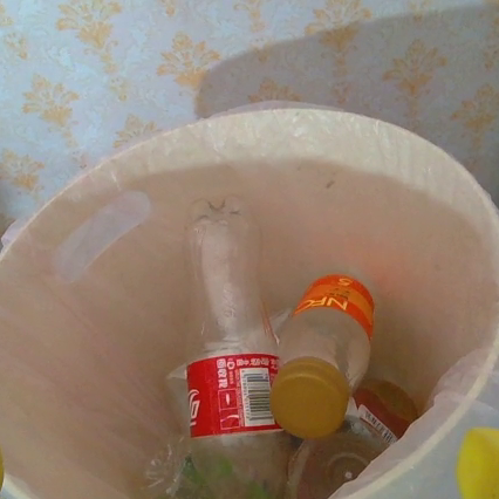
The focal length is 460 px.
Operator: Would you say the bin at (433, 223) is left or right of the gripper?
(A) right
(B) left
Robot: A
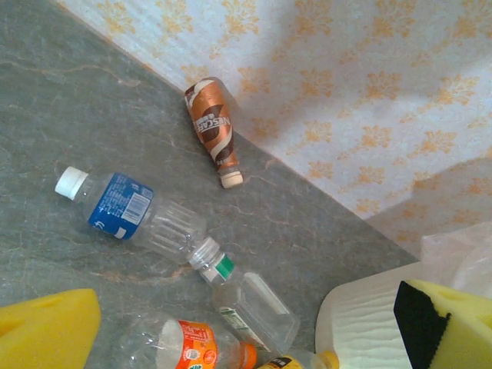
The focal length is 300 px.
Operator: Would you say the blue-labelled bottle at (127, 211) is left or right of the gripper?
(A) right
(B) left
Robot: B
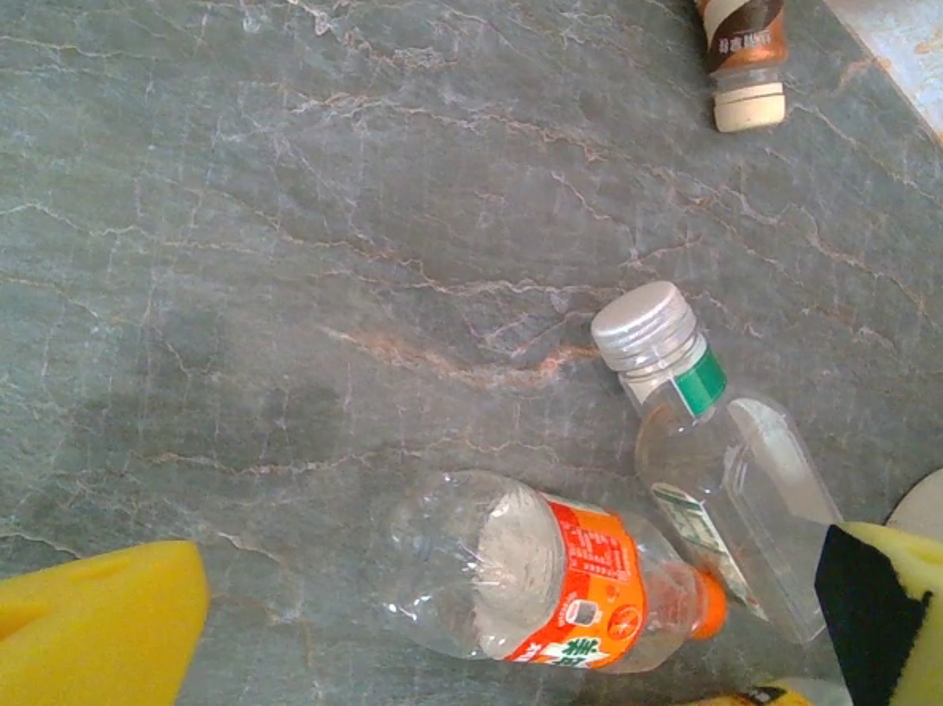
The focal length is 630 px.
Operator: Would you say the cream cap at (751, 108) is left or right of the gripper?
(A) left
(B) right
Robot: B
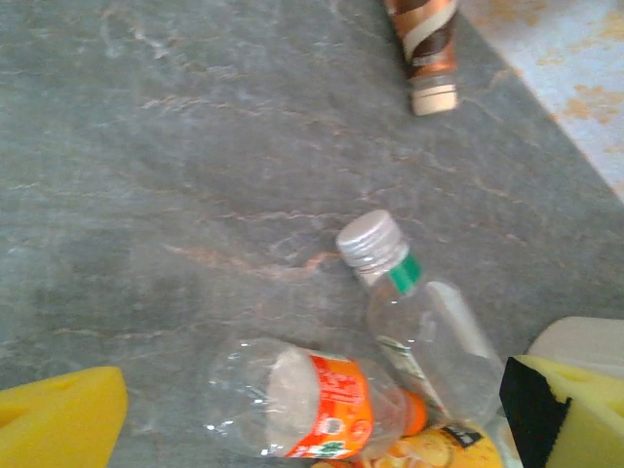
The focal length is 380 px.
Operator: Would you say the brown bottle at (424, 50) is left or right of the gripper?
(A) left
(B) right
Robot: B
